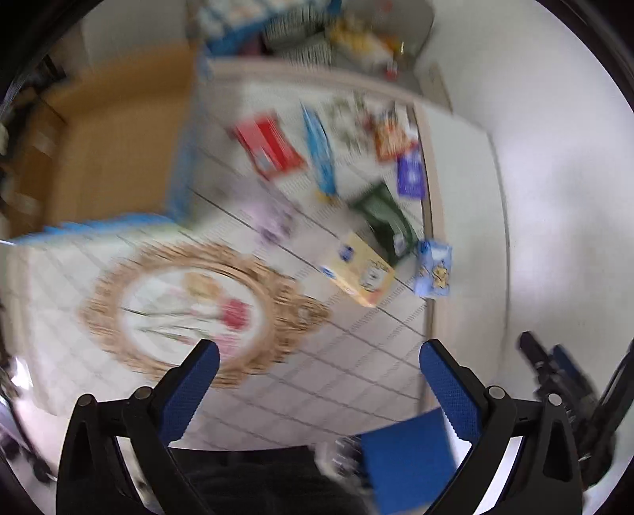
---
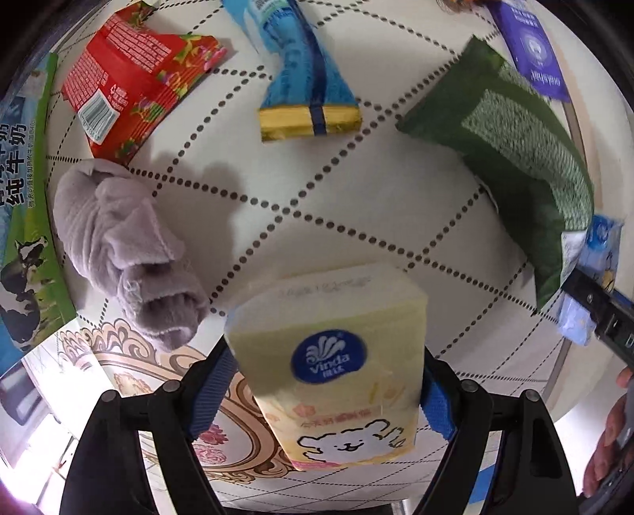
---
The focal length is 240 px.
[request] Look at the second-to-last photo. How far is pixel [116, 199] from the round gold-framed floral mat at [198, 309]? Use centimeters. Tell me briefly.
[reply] About 21.9 centimetres.
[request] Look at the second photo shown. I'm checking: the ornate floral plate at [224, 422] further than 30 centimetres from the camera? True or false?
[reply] False
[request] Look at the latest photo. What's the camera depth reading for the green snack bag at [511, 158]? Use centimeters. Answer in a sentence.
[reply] It's about 7.7 centimetres away.
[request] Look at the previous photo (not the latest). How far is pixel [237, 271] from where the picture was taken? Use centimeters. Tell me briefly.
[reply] Approximately 32.8 centimetres.
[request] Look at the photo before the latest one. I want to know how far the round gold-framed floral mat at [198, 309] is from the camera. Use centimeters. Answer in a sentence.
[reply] The depth is 31.1 centimetres.
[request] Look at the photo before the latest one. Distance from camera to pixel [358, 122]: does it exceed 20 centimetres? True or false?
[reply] True
